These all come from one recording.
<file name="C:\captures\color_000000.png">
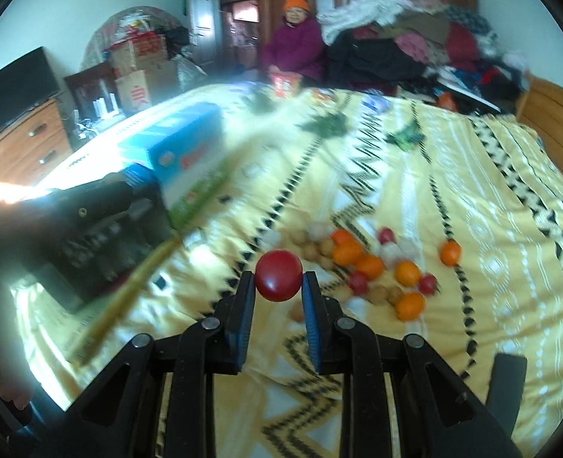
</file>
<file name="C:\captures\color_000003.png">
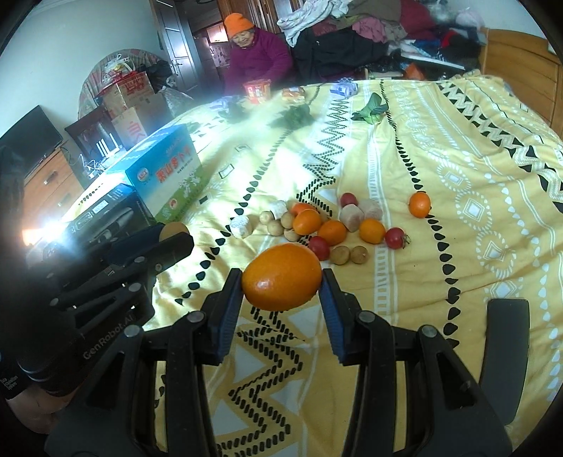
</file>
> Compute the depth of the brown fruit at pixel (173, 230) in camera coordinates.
144mm
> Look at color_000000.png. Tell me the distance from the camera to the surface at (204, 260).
294mm
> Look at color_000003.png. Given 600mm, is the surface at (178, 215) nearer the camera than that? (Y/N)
Y
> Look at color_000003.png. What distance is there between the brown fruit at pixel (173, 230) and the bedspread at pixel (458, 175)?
471mm
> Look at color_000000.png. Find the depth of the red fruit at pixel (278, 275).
112mm
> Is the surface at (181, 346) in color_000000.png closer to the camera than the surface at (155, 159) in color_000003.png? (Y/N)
Y
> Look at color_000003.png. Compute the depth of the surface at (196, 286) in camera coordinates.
263mm
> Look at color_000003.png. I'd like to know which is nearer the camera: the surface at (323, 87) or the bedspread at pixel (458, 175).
The bedspread at pixel (458, 175)
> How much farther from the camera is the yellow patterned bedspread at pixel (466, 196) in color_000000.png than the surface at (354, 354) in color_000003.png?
334mm
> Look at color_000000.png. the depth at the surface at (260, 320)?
245mm
